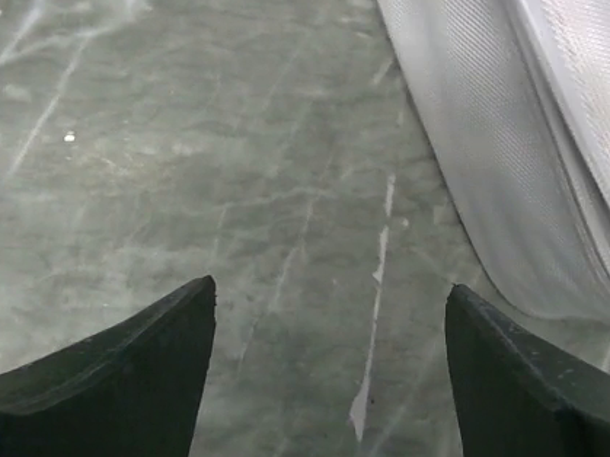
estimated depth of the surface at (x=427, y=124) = 9.1 in.
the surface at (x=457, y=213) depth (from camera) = 9.6 in.
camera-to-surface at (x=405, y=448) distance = 9.1 in.
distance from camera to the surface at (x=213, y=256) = 8.7 in.
